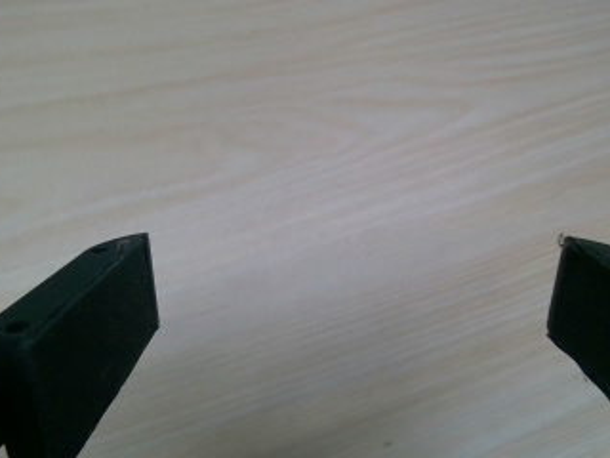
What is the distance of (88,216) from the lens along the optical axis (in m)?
0.157

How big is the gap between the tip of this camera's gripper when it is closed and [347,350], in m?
0.040

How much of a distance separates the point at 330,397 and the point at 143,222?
9.2cm

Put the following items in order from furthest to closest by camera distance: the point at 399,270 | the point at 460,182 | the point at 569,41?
1. the point at 569,41
2. the point at 460,182
3. the point at 399,270

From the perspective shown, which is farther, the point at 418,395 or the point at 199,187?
the point at 199,187

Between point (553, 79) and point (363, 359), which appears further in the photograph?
point (553, 79)

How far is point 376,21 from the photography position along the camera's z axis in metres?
0.232

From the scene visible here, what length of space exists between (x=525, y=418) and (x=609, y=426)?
0.090ft

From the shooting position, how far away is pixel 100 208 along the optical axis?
159 mm

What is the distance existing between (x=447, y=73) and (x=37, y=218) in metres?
0.198

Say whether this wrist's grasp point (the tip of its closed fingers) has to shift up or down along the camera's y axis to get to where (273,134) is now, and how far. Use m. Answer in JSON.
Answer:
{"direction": "up", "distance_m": 0.049}

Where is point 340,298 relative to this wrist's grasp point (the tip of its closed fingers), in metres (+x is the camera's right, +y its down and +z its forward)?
(0.000, 0.017, 0.033)

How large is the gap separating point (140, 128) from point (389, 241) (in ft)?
0.383

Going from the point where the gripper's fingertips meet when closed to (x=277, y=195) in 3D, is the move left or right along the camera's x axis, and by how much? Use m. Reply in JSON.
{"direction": "left", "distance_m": 0.023}

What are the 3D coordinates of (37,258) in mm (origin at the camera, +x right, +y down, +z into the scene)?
(-94, 10, 147)

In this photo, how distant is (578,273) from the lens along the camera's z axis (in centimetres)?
8.2

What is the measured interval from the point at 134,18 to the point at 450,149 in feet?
0.581

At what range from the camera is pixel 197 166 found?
0.564ft

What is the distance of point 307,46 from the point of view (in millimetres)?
217

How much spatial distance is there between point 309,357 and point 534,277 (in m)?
0.091

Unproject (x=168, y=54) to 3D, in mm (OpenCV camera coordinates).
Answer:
(-68, -87, 207)

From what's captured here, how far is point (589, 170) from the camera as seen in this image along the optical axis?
18.3 cm

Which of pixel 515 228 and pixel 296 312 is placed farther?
pixel 515 228

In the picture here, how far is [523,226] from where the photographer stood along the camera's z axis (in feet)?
0.545

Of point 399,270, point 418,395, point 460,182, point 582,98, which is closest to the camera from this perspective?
point 418,395

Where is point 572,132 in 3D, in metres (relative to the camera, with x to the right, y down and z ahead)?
(0.130, -0.047, 0.196)

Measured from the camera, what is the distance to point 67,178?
0.542ft
